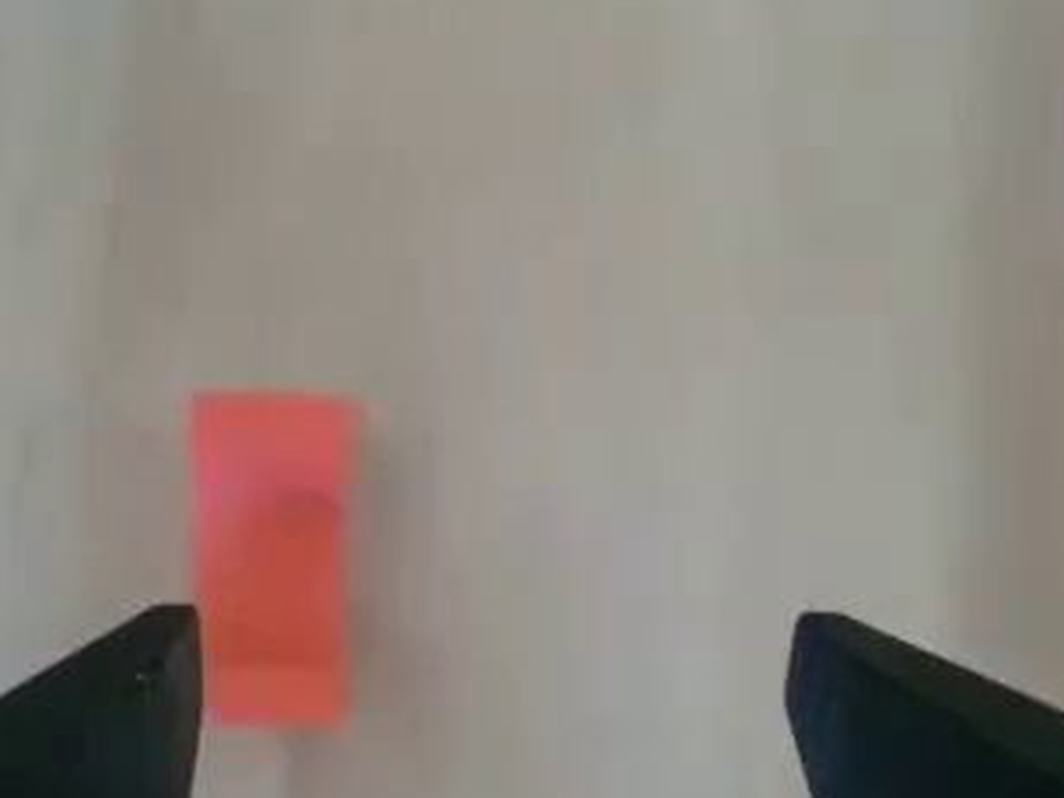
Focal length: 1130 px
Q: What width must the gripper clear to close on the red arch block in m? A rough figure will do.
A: ~0.03 meters
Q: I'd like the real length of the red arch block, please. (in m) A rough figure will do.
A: ~0.06 meters
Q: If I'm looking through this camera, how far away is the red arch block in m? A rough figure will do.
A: ~0.21 meters
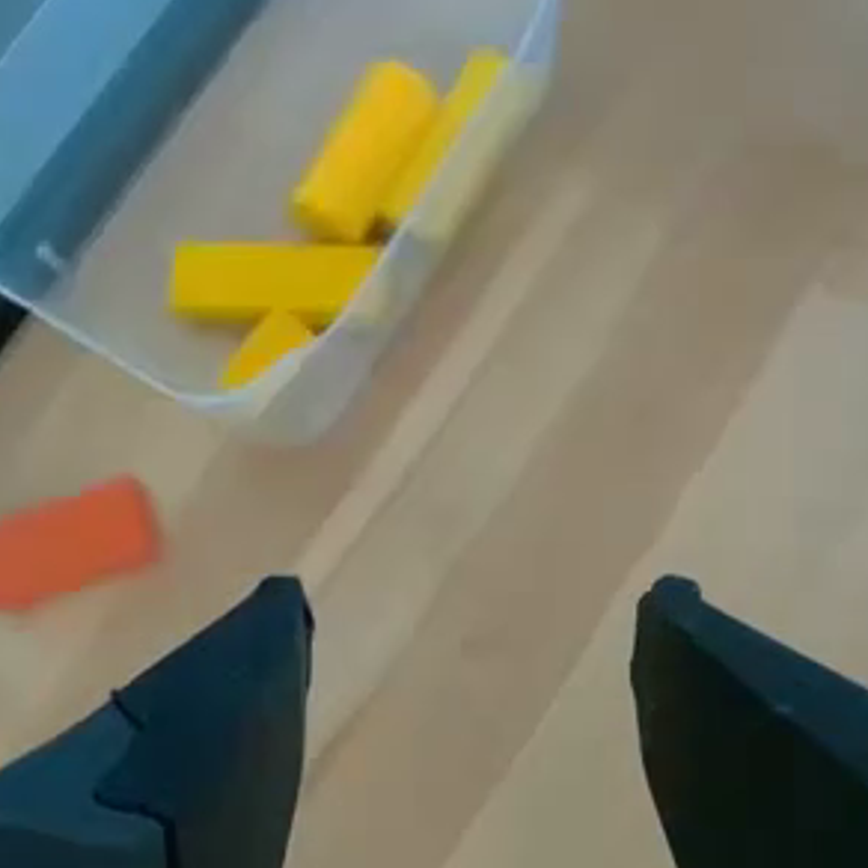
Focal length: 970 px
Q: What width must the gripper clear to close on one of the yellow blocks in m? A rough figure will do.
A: ~0.03 meters
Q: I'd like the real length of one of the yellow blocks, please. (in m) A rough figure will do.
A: ~0.07 meters
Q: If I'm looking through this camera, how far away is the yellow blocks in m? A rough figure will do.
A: ~0.33 meters
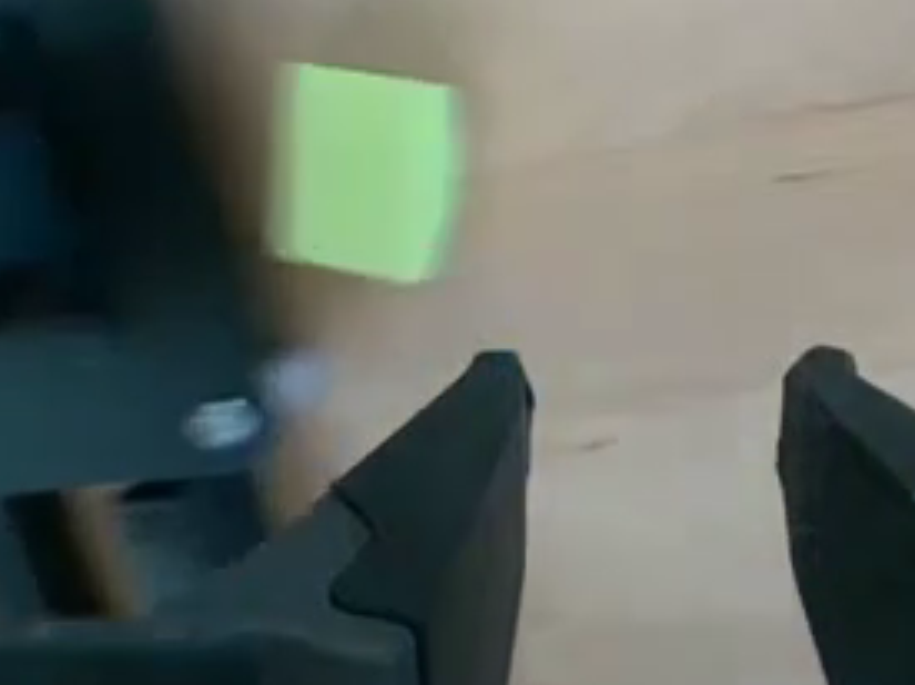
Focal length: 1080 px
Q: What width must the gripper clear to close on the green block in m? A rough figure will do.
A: ~0.04 meters
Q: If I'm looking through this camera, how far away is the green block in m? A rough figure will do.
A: ~0.19 meters
